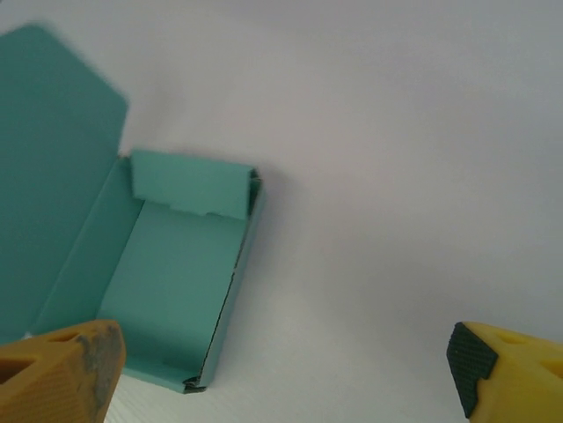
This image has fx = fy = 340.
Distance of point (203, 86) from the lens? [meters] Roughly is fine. Roughly 0.34 m.
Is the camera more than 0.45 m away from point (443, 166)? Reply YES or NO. NO
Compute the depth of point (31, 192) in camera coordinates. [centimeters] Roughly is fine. Depth: 20 cm.
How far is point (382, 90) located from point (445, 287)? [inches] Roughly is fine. Somewhere around 7 in.
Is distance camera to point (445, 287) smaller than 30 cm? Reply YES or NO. YES
